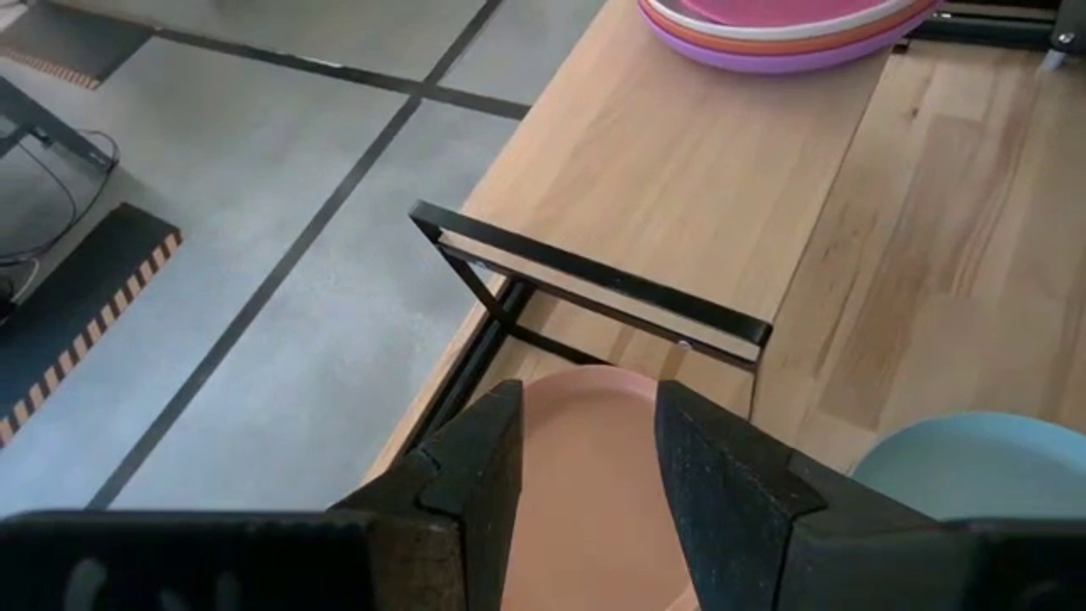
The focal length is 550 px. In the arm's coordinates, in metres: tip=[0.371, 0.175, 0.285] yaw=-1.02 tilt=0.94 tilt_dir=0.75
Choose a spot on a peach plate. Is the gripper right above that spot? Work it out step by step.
Peach plate: pixel (584, 476)
Where the gripper would land: (690, 578)
Error right in the image ≈ -0.065 m
Error up in the image ≈ 0.069 m
Image right, in the arm's axes = (cos(yaw), sin(yaw)) = (cos(-1.02), sin(-1.02)) = (0.523, -0.852)
Image up, in the arm's axes = (-sin(yaw), cos(yaw)) = (0.852, 0.523)
Move = error right × image right + error up × image up = -0.065 × (0.523, -0.852) + 0.069 × (0.852, 0.523) = (0.025, 0.091) m
Target = tip + move = (0.371, 0.175) + (0.025, 0.091) = (0.396, 0.266) m
Distance to move = √(0.025² + 0.091²) = 0.094 m
Lined up (within 0.02 m)? 0.094 ≥ 0.02, so no
